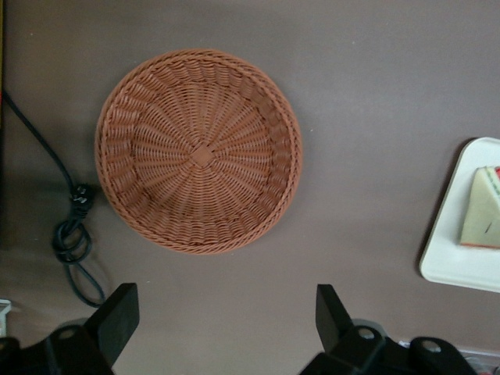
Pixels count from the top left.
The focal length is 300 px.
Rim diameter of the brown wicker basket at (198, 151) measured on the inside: 27 centimetres
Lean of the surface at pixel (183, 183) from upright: 89°
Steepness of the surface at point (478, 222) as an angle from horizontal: 15°
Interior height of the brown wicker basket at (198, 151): 4 centimetres
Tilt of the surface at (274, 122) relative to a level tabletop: 61°
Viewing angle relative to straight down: 14°
